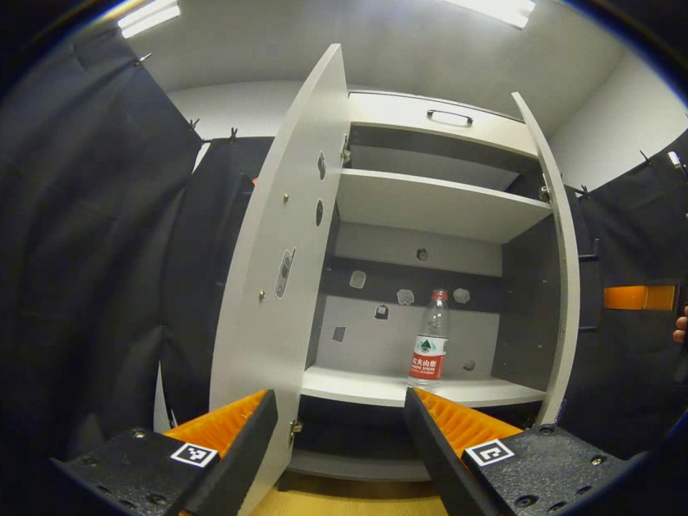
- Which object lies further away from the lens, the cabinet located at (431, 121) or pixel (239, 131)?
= pixel (239, 131)
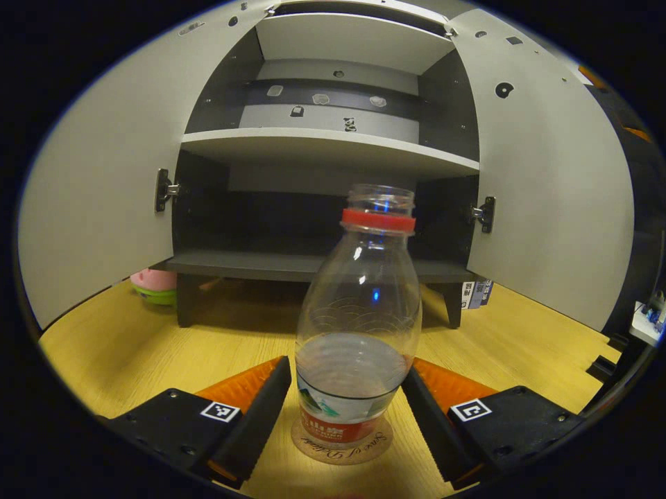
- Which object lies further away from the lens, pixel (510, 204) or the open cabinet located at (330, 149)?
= open cabinet located at (330, 149)
